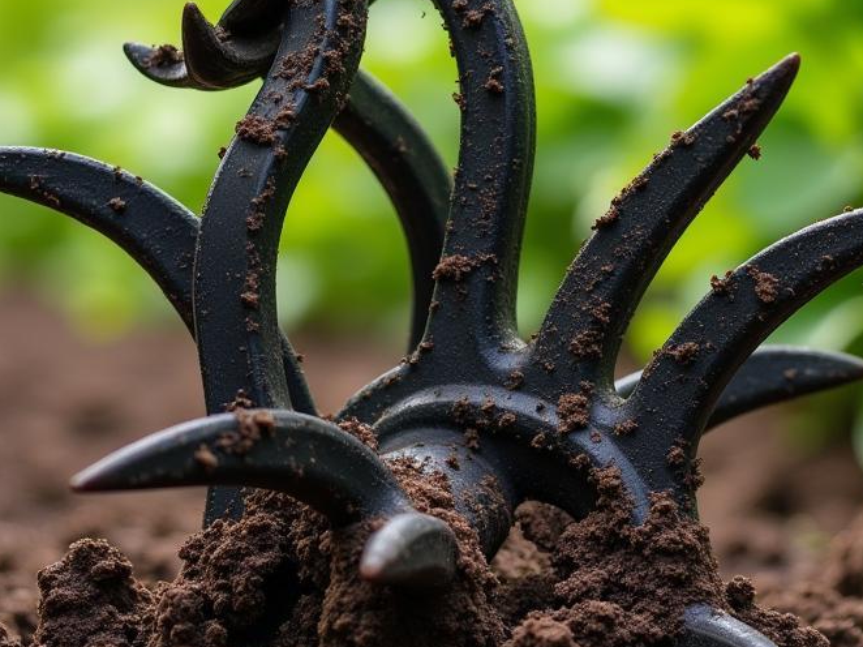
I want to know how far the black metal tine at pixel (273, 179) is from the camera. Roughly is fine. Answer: 63 cm.
